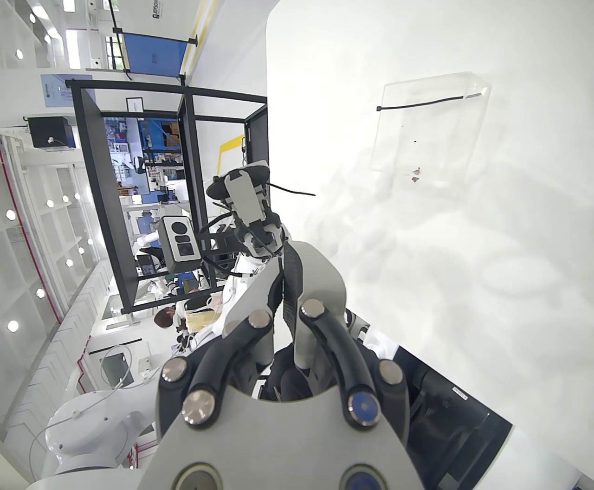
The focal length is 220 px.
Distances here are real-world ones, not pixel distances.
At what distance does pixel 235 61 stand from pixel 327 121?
2291 mm

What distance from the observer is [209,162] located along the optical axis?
11.175ft

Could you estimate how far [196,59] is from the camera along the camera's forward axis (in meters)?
2.894

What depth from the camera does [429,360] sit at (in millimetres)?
295

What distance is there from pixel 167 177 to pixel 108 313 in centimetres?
289.0

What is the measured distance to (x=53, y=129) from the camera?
238.4cm

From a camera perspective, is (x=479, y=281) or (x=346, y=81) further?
(x=346, y=81)

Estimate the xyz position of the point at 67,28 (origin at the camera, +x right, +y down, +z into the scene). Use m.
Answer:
(-3.267, -3.230, 2.793)

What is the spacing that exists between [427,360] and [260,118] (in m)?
1.006

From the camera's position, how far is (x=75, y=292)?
13.313 feet

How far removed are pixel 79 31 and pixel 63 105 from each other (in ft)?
5.753

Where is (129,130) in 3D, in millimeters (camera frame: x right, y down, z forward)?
(-2648, -1893, 3610)

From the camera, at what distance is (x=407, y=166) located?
27.8cm

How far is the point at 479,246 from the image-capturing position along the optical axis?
222 millimetres

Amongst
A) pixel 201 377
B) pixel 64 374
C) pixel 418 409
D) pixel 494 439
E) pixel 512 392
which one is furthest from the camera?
pixel 64 374

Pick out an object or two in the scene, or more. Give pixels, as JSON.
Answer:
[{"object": "zip tie", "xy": [293, 190]}, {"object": "clear plastic box", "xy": [430, 138]}]

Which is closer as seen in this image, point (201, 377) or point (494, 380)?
point (201, 377)

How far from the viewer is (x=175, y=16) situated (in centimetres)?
219.3
